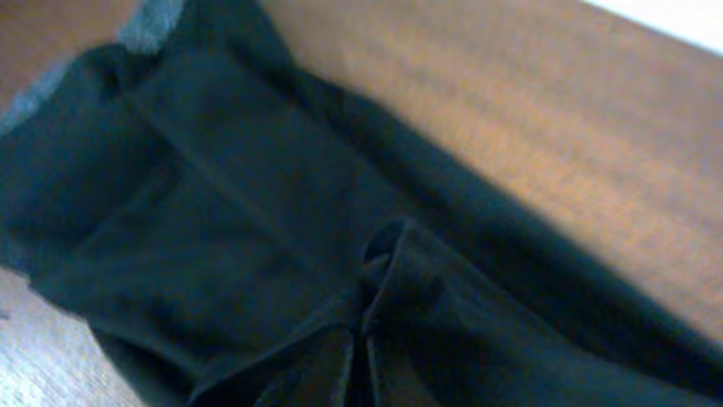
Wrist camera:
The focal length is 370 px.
Q1. What advance is still needed to bring the fingertips level with the dark garment at pixel column 292, row 265?
A1. 6.5 cm along the approach axis.

Q2. How far apart sideways are the gripper tips and the dark garment at pixel column 292, row 265, and in what direction?
A2. Roughly 3.0 cm left for the dark garment at pixel column 292, row 265.

